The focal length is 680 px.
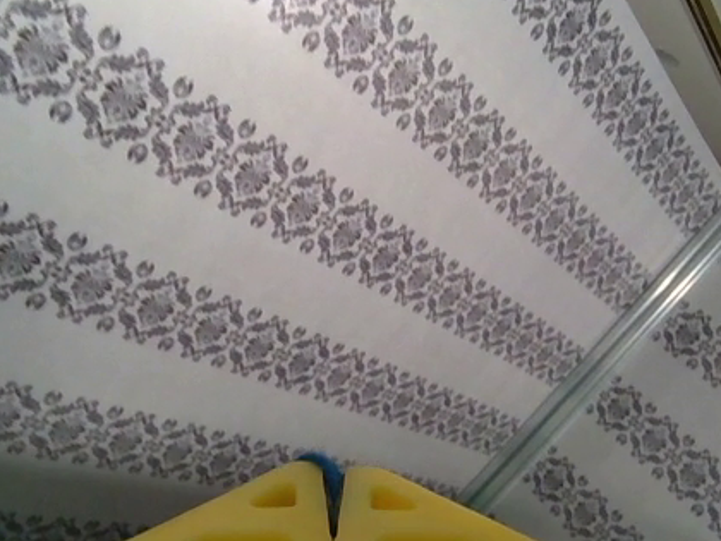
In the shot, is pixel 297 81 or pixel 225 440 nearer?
pixel 297 81

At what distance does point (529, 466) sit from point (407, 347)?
357 millimetres

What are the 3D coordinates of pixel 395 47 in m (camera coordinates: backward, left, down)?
(-0.524, -0.027, -0.174)

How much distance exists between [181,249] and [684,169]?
620 millimetres

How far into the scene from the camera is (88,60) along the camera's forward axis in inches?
16.08

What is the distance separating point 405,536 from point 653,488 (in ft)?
2.995

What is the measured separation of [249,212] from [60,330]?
0.171 metres

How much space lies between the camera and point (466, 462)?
0.962 m

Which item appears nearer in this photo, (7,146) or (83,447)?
(7,146)

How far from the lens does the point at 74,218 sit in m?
0.463

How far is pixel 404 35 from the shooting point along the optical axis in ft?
1.711

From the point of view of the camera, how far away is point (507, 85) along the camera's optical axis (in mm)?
608

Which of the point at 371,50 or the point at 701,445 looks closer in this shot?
the point at 371,50

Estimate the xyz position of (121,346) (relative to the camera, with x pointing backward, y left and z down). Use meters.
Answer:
(-0.545, 0.196, 0.062)

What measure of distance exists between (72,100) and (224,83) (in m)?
0.102

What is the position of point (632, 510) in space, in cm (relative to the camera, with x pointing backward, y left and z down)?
(-87.8, -34.6, 30.6)

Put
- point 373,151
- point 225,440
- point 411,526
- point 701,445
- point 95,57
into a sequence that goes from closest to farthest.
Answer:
point 411,526
point 95,57
point 373,151
point 225,440
point 701,445

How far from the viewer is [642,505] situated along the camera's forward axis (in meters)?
0.872

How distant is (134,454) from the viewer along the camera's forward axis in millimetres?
620

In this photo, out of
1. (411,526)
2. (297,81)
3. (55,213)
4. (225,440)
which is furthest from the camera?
(225,440)

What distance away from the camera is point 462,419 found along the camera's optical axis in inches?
35.13

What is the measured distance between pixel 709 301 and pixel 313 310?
1.864 ft

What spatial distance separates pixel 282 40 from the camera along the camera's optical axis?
47.1 cm
